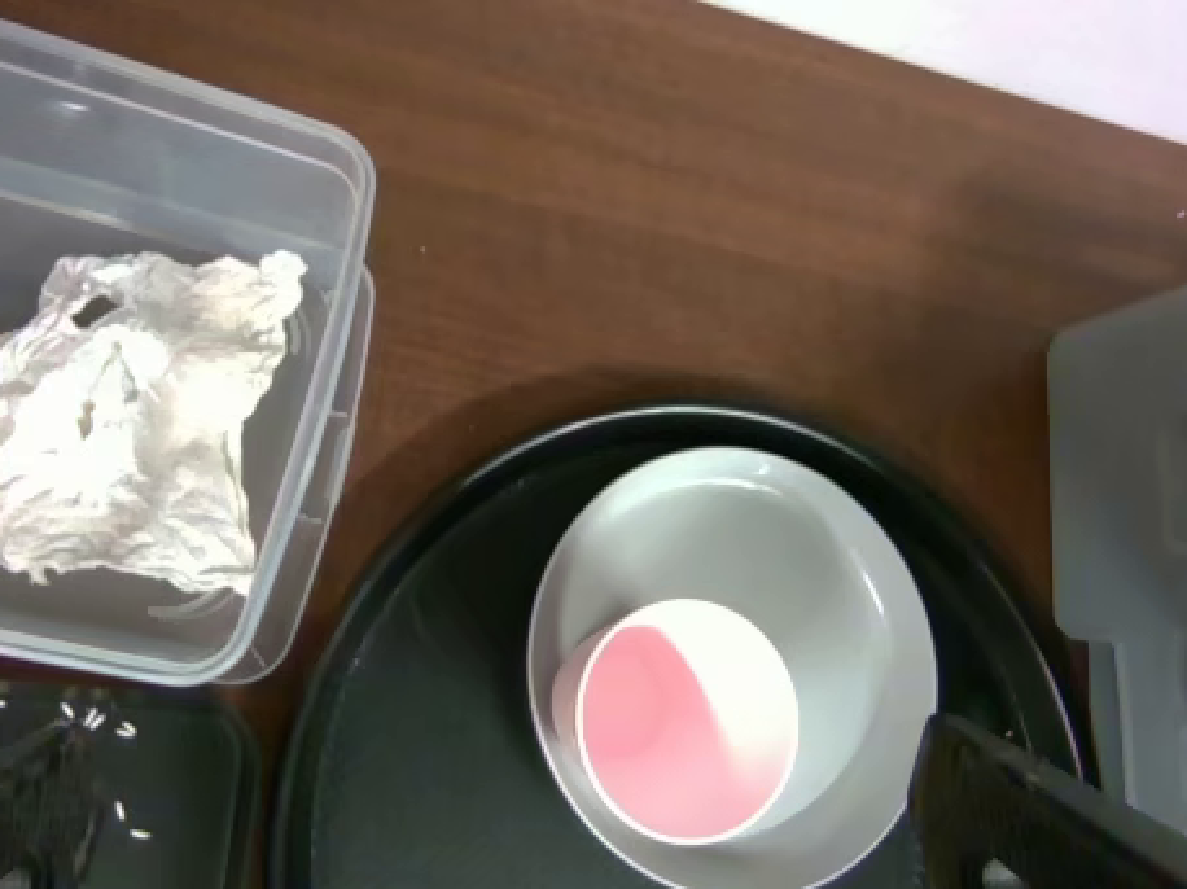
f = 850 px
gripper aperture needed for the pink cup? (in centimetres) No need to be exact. 8 centimetres
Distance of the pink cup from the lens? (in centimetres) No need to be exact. 29 centimetres
